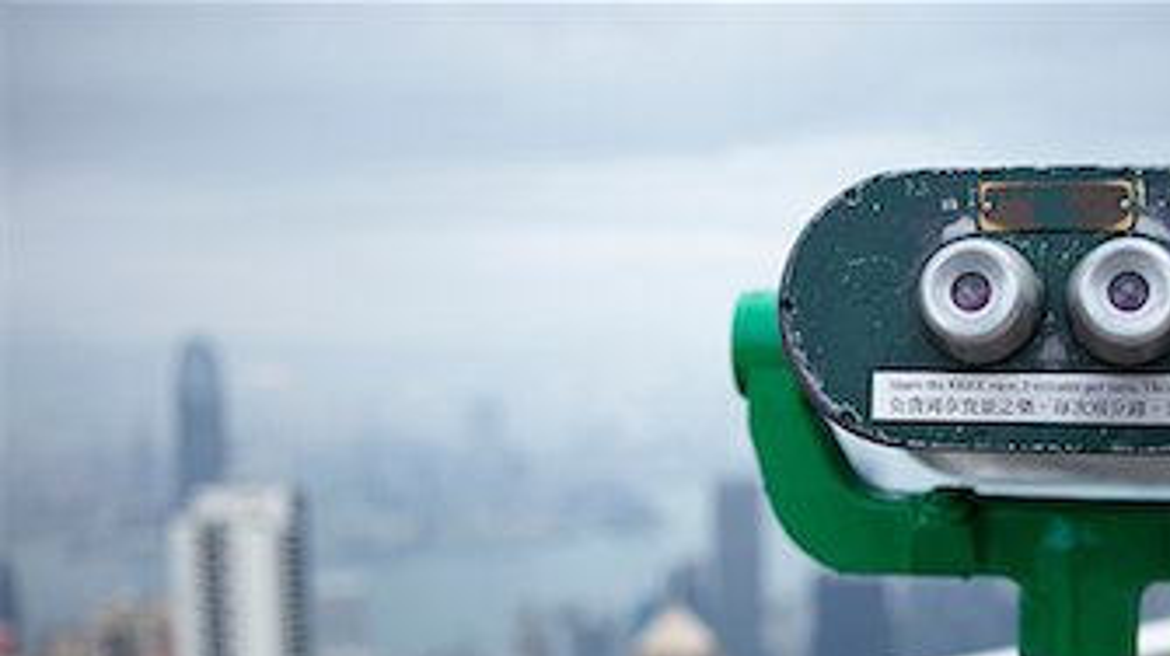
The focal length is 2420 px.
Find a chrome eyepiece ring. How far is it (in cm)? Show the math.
Pixel: (979, 301)
Opposite edges: (955, 242), (1004, 357)
Span in the image = √((1004 - 955)² + (357 - 242)²) = 125 px
Real span ≈ 6.8 cm
Depth = focal length × real span / span in the image = 2420 × 6.8 / 125 = 131.6 cm
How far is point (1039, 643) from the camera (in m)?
1.519
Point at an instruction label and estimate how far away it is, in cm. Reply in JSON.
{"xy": [1056, 399], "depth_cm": 133.2}
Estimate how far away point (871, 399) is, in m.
1.372
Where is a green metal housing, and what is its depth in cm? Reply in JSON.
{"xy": [1053, 239], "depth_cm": 133.0}
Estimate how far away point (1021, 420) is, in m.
1.341
